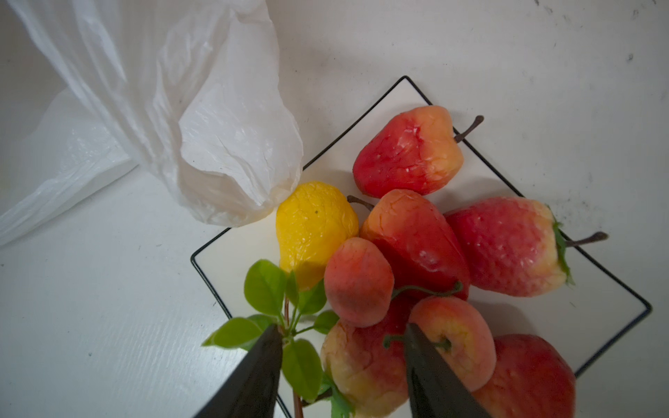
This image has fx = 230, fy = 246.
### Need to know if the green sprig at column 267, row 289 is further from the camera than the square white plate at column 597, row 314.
nope

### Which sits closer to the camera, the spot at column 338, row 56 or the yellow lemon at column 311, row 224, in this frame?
the yellow lemon at column 311, row 224

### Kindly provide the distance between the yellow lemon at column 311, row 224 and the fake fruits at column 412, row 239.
around 0.057 m

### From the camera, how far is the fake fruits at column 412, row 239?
around 0.129 m

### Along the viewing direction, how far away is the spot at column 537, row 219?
around 0.126 m

